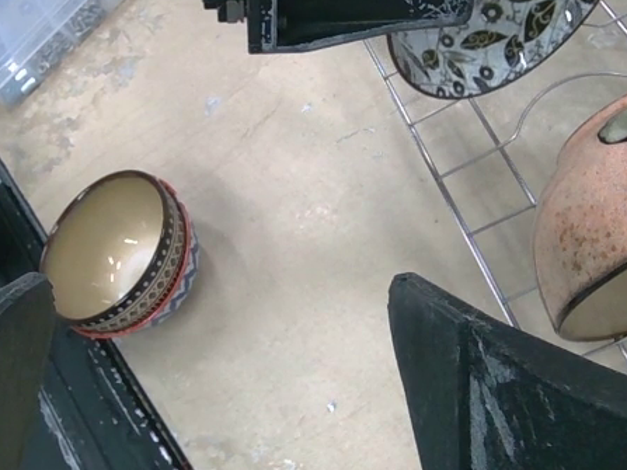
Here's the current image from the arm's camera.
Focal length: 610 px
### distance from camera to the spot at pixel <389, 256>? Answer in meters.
0.393

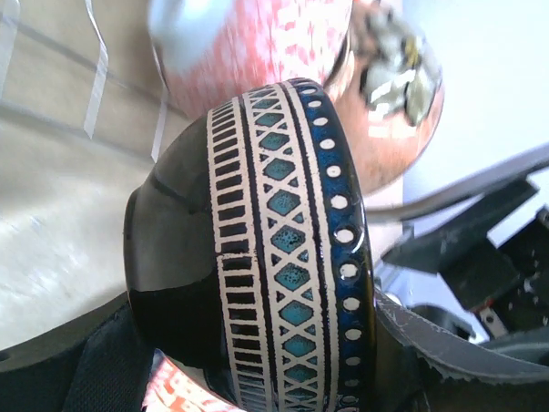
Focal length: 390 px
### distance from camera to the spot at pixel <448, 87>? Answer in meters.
0.658

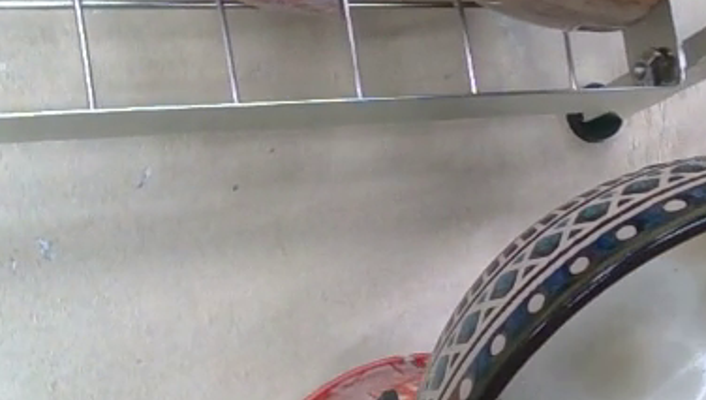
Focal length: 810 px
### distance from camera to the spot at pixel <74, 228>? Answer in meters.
0.278

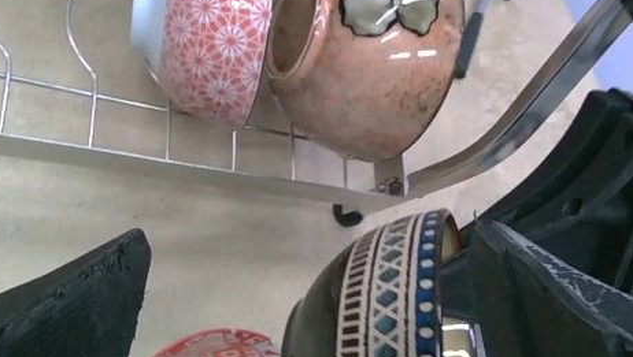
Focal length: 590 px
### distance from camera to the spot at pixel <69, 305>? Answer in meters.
0.113

